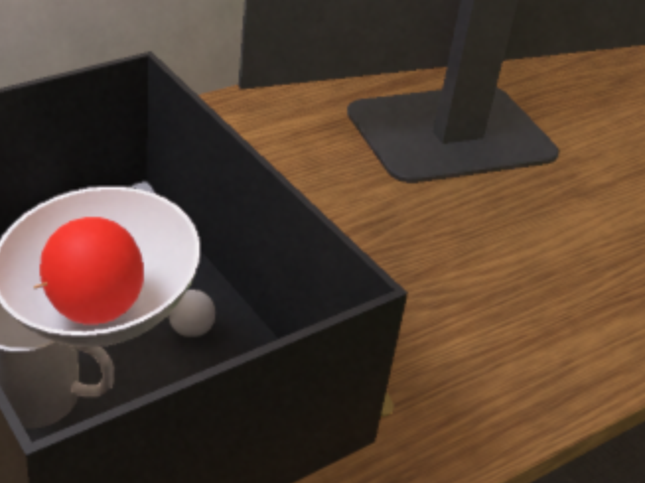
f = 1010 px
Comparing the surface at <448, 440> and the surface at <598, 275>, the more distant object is the surface at <598, 275>.
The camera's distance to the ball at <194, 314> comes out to 903 mm.
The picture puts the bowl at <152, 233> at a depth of 838 mm.
